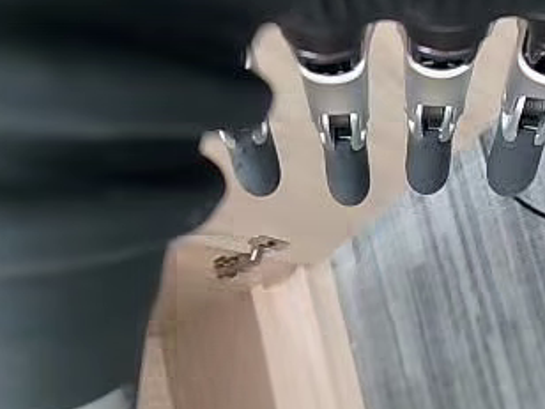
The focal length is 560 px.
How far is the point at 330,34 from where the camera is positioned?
0.094 metres

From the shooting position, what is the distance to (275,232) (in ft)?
2.296

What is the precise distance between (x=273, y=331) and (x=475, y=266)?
11.72 inches

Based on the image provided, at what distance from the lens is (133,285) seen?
6.4cm

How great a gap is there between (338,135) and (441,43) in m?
0.043

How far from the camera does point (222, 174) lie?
0.230 ft

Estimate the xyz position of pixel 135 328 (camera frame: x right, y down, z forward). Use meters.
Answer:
(-0.017, 0.015, 0.068)

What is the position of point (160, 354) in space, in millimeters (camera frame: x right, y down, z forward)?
(-190, 251, 927)

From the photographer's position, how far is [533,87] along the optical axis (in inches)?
5.24

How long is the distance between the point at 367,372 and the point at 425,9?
2.428ft

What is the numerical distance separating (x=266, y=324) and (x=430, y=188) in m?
0.641

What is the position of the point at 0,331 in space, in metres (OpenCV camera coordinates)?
(-0.026, 0.012, 0.054)

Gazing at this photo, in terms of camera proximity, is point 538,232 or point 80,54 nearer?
point 80,54

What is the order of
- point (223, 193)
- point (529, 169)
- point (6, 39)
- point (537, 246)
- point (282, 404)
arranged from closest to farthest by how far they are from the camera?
point (6, 39)
point (223, 193)
point (529, 169)
point (537, 246)
point (282, 404)

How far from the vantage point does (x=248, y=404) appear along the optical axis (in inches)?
31.30

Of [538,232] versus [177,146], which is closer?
[177,146]

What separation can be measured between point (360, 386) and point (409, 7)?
74.6 cm

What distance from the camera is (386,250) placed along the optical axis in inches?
30.85

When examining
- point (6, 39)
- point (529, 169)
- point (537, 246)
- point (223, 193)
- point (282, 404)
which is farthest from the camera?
point (282, 404)

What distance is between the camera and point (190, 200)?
6.4cm

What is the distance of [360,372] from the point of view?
77.0 cm

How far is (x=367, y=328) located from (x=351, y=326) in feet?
0.088

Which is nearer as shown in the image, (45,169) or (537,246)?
(45,169)
